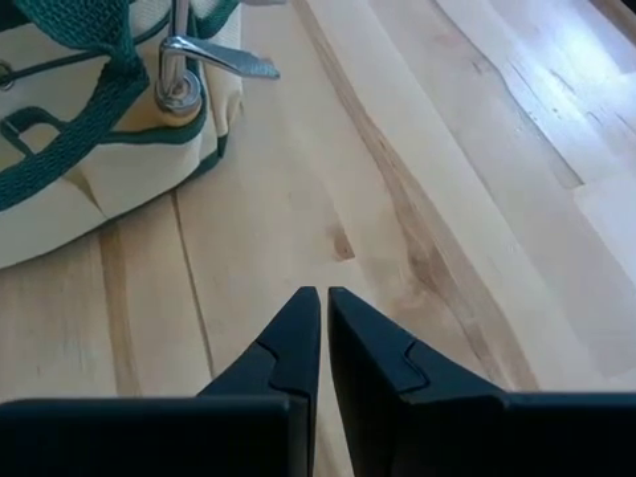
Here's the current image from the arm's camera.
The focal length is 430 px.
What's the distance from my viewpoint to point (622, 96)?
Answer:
Maybe 0.296 m.
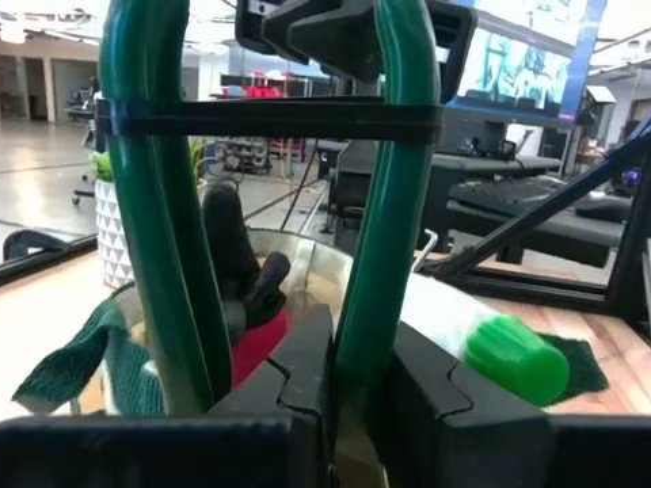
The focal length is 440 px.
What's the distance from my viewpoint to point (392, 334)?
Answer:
Maybe 0.077 m.
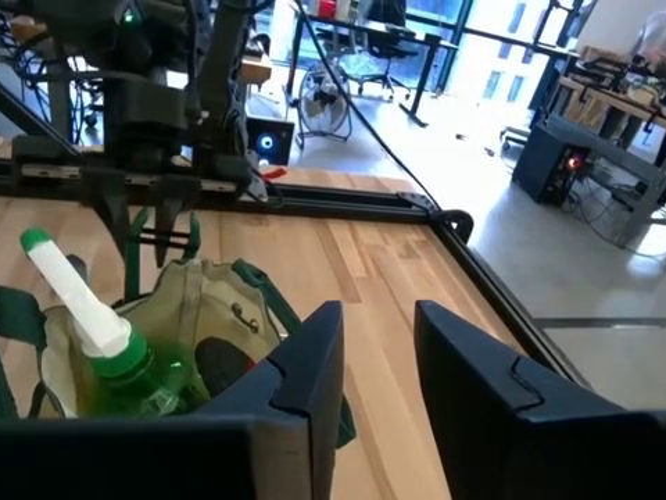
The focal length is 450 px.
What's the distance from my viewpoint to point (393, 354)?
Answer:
Maybe 0.488 m.
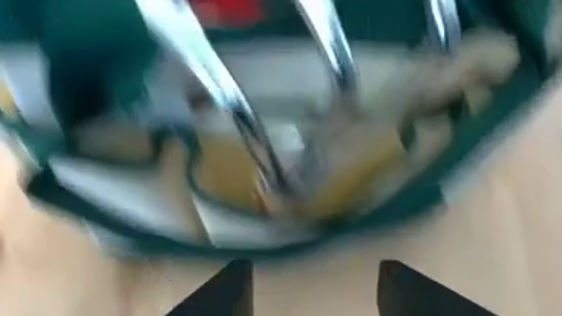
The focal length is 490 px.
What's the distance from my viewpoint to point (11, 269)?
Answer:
Maybe 0.226 m.
